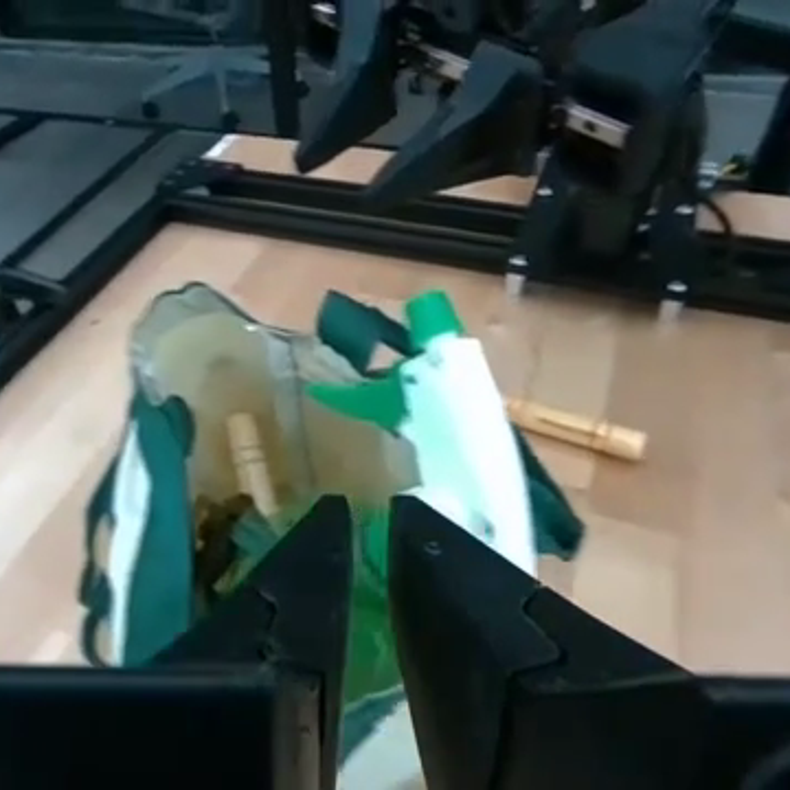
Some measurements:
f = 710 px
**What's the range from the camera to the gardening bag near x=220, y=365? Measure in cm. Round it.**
Estimated at 33 cm.

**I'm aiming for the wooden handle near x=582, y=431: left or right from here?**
Going by the photo, right.

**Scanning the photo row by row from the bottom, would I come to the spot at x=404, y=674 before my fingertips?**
Yes.

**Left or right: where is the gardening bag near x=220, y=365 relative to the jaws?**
Easy: left.

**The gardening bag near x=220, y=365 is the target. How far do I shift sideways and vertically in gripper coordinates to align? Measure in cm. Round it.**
You'd move 5 cm left and 4 cm down.

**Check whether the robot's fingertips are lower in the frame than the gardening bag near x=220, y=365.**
Yes.

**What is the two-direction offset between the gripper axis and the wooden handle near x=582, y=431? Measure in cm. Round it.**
You'd move 15 cm right and 10 cm down.

